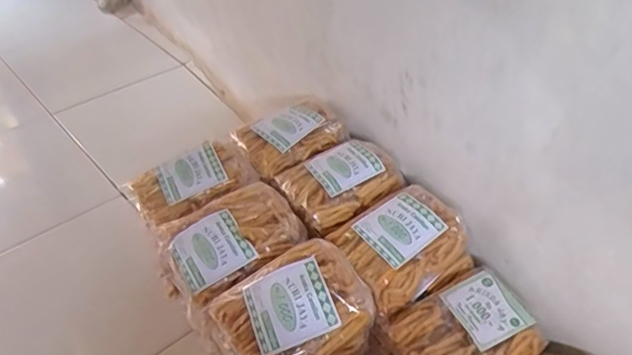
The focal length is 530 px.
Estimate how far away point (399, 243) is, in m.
0.707
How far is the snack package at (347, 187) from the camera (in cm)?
82.2
